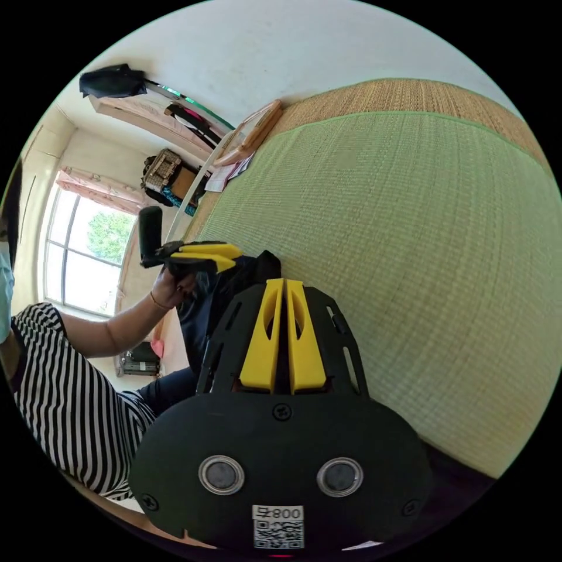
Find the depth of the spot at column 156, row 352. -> 283 centimetres
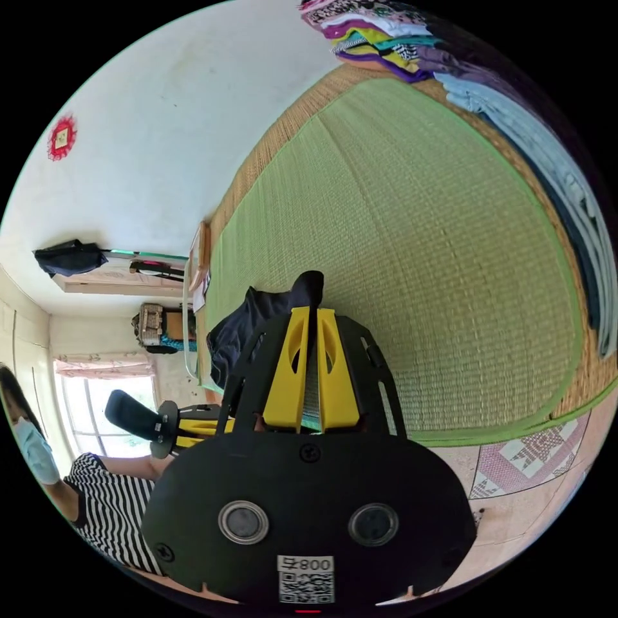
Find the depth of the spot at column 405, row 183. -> 23 centimetres
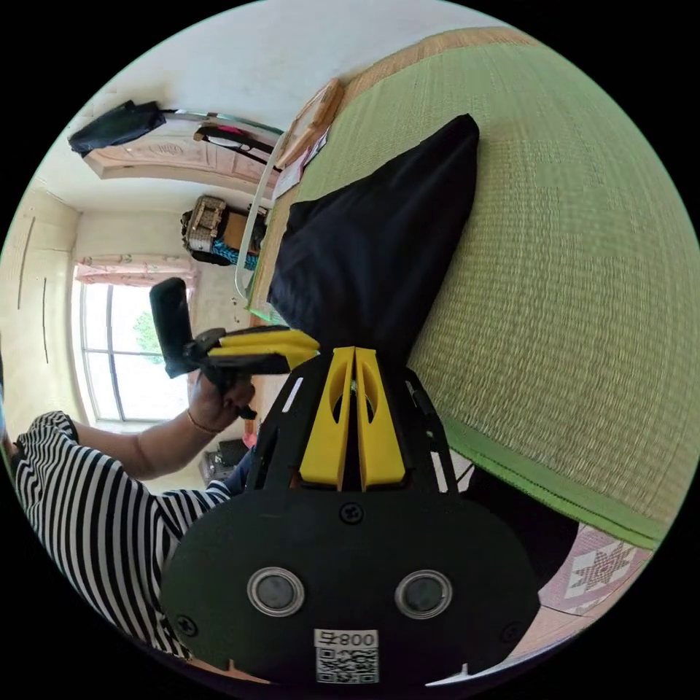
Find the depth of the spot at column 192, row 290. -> 235 centimetres
